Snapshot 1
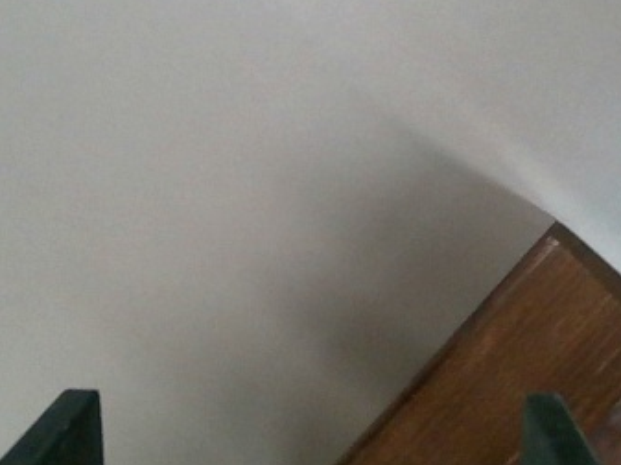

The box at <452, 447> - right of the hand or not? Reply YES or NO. YES
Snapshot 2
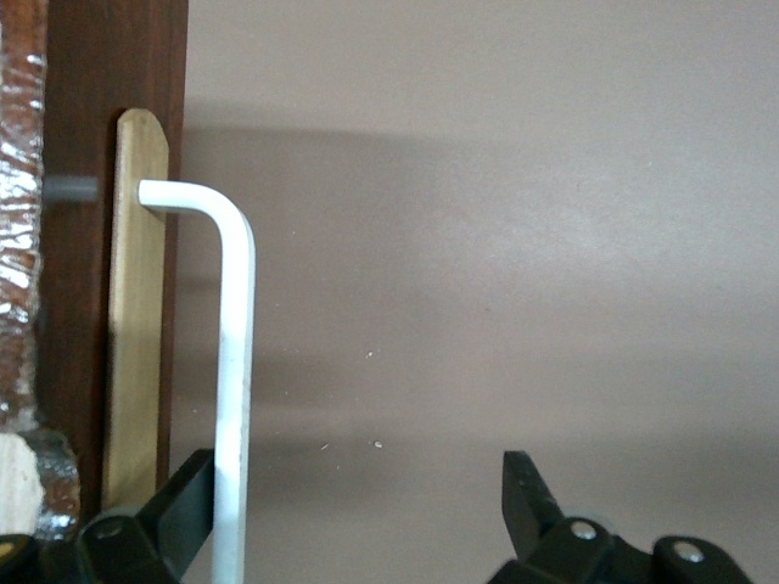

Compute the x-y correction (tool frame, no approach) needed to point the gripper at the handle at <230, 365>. 0.035 metres left, then 0.046 metres up
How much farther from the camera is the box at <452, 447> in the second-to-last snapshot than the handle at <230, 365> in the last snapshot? 0.315 metres
